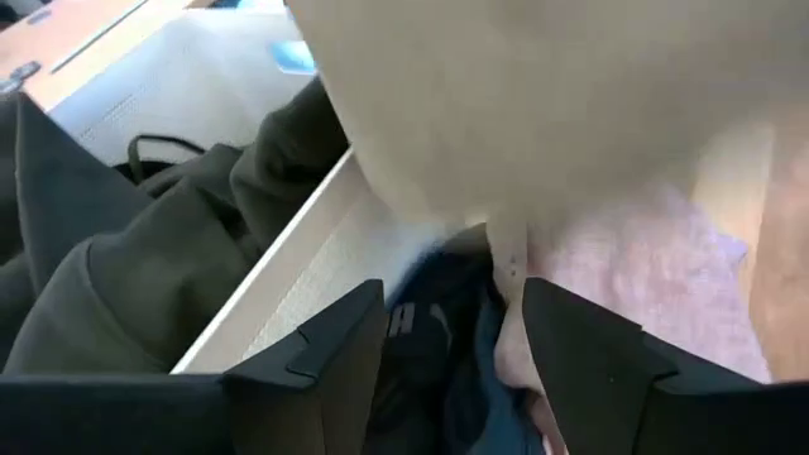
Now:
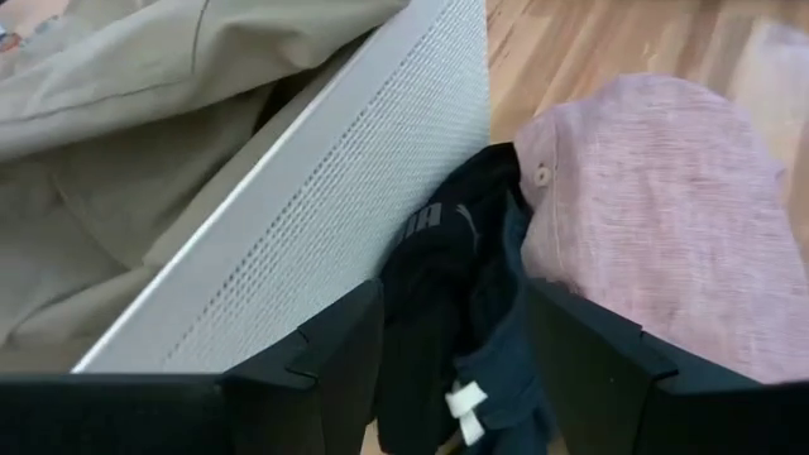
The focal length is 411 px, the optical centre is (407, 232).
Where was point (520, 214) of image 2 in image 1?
[493, 312]
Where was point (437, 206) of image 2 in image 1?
[411, 308]
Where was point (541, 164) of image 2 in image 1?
[513, 260]
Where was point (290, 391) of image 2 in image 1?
on the gripper
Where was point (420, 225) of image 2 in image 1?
[392, 330]
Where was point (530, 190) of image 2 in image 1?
[504, 285]
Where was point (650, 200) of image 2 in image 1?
[617, 305]
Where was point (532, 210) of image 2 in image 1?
[506, 307]
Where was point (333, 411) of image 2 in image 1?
on the gripper
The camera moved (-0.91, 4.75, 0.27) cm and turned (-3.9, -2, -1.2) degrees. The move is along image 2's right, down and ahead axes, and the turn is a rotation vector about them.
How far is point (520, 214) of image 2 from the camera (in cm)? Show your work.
In image 1: (493, 312)
Lens distortion: small
Corrected for the turn = (493, 312) rotated by (3.9, 2, 1.2) degrees = (506, 286)
Parallax in y = 286 - 214 = 72 px
Pixels from centre = 286 - 232 = 54 px
Depth = (focal length * move down - pixels from centre * move ahead) / parallax = (411 * 4.75 - 54 * 0.27) / 72 = (1952.25 - 14.58) / 72 = 1937.67 / 72 = 26.9 cm
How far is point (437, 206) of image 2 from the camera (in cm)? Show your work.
In image 1: (411, 308)
Lens distortion: small
Corrected for the turn = (411, 308) rotated by (3.9, 2, 1.2) degrees = (424, 280)
Parallax in y = 280 - 206 = 74 px
Pixels from centre = 280 - 232 = 48 px
Depth = (focal length * move down - pixels from centre * move ahead) / parallax = (411 * 4.75 - 48 * 0.27) / 74 = (1952.25 - 12.96) / 74 = 1939.29 / 74 = 26.2 cm
